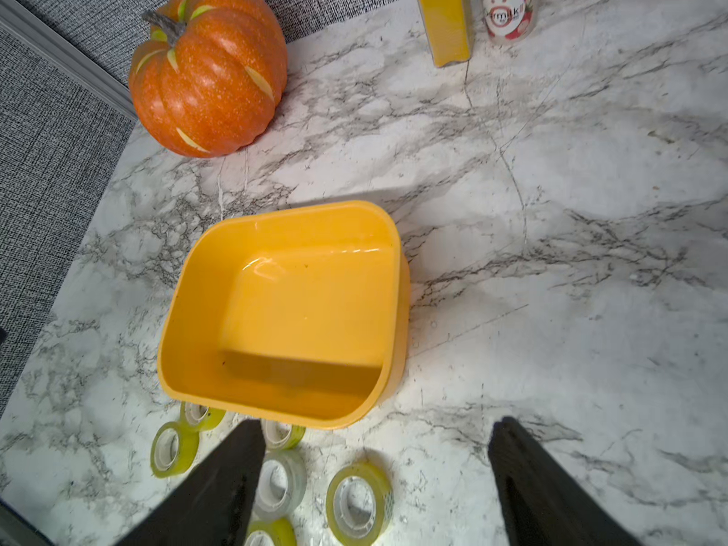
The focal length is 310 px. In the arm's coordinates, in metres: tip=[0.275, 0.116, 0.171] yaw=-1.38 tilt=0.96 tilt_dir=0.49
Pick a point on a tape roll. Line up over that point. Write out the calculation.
Tape roll: pixel (359, 490)
Going straight down, the gripper lands at: (464, 429)
Gap right in the picture: about -0.088 m
Gap up in the picture: about -0.042 m
Picture right, in the arm's axes = (cos(yaw), sin(yaw)) = (cos(-1.38), sin(-1.38)) = (0.190, -0.982)
Picture up, in the arm's axes = (-sin(yaw), cos(yaw)) = (0.982, 0.190)
Move = gap right * picture right + gap up * picture up = -0.088 * (0.190, -0.982) + (-0.042) * (0.982, 0.190) = (-0.058, 0.078) m
New position = tip + move = (0.275, 0.116) + (-0.058, 0.078) = (0.217, 0.194) m
Distance to move = sqrt((-0.058)^2 + 0.078^2) = 0.097 m
Lined up already (within 0.02 m)? 0.097 >= 0.02, so no
